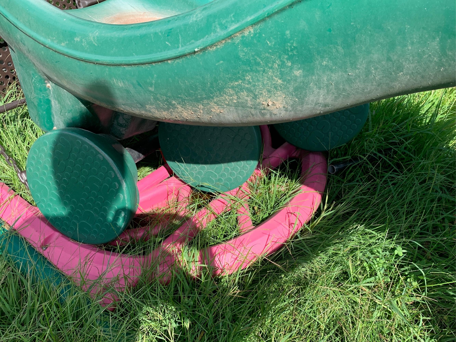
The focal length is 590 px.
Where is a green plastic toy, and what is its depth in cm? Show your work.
Pixel: (83, 184)
Opposite edges: (42, 135), (123, 230)
Size in the image = √((123 − 42)² + (230 − 135)²) = 125 px
True size ≈ 26.5 cm
Distance from the camera = focal length × true size / size in the image = 590 × 26.5 / 125 = 125.1 cm
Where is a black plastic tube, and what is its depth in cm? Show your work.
Pixel: (356, 160)
Opposite edges: (328, 170), (392, 150)
Size in the image = √((392 − 328)² + (170 − 150)²) = 67 px
True size ≈ 16.9 cm
Distance from the camera = focal length × true size / size in the image = 590 × 16.9 / 67 = 148.8 cm
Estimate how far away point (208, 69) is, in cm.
99.7
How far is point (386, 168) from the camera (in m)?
1.500
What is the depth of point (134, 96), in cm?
107.3
